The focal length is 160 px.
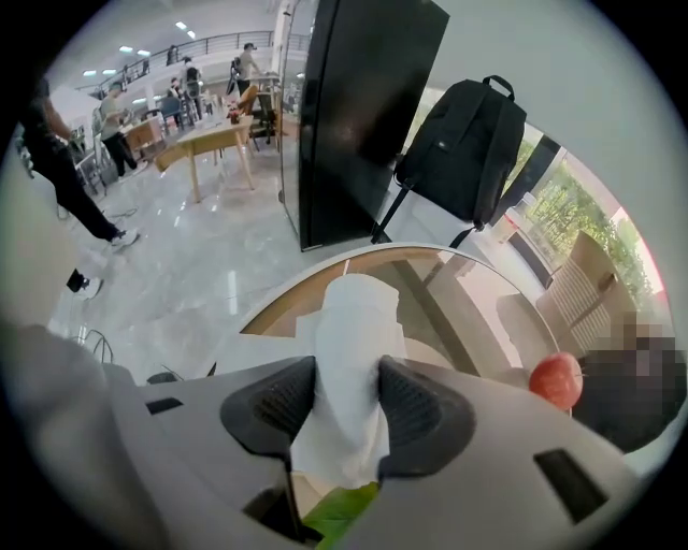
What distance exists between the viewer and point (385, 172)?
0.639 m

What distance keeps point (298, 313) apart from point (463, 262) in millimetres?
279

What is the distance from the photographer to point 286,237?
84.7 cm

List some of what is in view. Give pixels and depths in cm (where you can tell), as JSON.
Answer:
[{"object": "round tabletop", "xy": [453, 285]}, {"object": "red apple", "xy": [556, 379]}, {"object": "white tissue", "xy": [352, 321], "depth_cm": 11.2}, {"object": "black backpack", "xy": [461, 145], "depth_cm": 37.6}, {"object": "tall black cabinet", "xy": [360, 109]}]

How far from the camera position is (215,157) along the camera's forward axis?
132.1 centimetres

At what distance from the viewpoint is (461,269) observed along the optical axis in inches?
9.68

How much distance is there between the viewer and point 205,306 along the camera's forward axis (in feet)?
1.809

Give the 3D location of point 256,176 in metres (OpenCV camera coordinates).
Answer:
(-0.813, -0.897, 1.211)

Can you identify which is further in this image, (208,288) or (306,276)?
(208,288)

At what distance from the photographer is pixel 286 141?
56.9 cm

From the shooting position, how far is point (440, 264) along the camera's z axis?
237 mm

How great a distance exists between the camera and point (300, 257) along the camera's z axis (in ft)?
2.594

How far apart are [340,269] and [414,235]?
23.73 inches

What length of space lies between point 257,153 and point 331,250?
188.9cm

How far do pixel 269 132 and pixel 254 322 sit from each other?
3.040m

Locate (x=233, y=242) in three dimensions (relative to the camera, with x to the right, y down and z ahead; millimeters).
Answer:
(-611, -188, 764)

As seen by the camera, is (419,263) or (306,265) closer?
(419,263)

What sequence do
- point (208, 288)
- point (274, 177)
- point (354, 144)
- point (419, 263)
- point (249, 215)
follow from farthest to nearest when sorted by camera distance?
point (274, 177) > point (249, 215) > point (208, 288) > point (354, 144) > point (419, 263)
